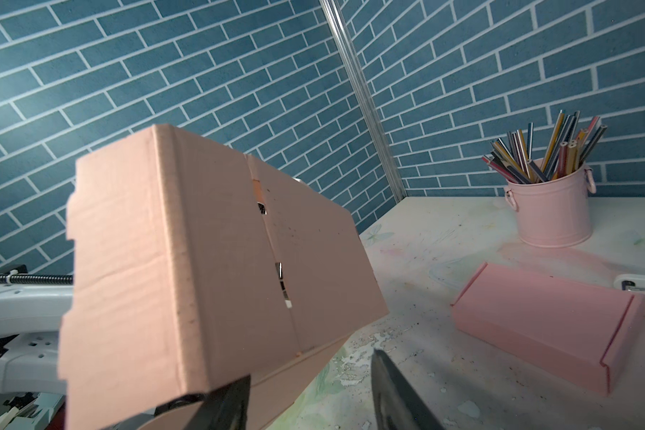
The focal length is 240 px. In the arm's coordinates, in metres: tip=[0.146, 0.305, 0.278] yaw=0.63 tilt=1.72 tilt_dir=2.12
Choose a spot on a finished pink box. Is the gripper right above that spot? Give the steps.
Finished pink box: at (567, 324)
Spot straight below the gripper: (304, 364)
Error right in the picture ≈ 0.214 m
Error up in the picture ≈ 0.150 m
Picture right, in the arm's axes = (cos(yaw), sin(yaw)) = (cos(0.63), sin(0.63)) = (0.808, 0.589)
Picture up, in the arm's axes = (-sin(yaw), cos(yaw)) = (-0.589, 0.808)
Move = error right × picture right + error up × picture up = 0.214 × (0.808, 0.589) + 0.150 × (-0.589, 0.808) = (0.085, 0.247) m
New position = tip + move = (0.146, 0.305) + (0.085, 0.247) = (0.231, 0.552) m
Distance to move = √(0.085² + 0.247²) = 0.261 m
Lined up (within 0.02 m)? 0.261 ≥ 0.02, so no
